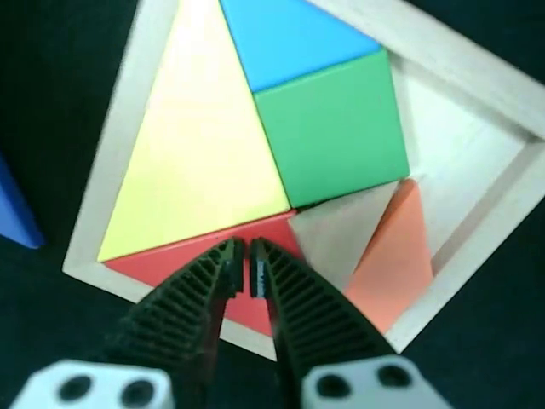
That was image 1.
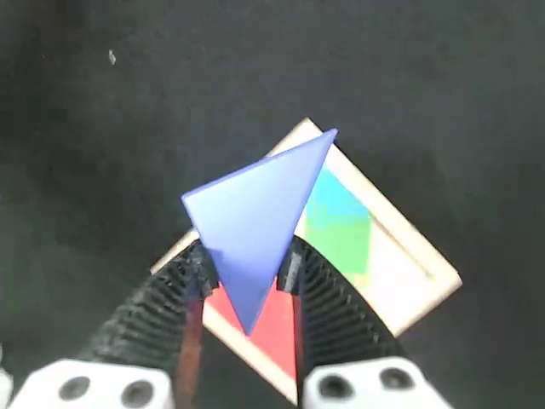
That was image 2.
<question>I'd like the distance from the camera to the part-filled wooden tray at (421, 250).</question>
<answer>21.5 cm</answer>
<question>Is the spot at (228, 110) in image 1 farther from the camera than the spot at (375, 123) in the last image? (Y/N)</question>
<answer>N</answer>
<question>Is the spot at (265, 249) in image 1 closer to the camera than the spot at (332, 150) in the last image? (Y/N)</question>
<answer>Y</answer>
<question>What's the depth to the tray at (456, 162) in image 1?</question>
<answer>11.8 cm</answer>
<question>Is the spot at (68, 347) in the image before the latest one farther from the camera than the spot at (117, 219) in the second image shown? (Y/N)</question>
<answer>N</answer>
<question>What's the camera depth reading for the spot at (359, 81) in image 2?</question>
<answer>19.8 cm</answer>
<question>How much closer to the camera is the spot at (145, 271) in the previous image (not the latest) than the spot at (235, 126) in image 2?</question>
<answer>6.7 cm</answer>
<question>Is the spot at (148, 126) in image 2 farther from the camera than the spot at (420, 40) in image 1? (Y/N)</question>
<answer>Y</answer>
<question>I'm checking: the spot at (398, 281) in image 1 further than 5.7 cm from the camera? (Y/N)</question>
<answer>Y</answer>
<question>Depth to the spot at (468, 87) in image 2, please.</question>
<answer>19.8 cm</answer>
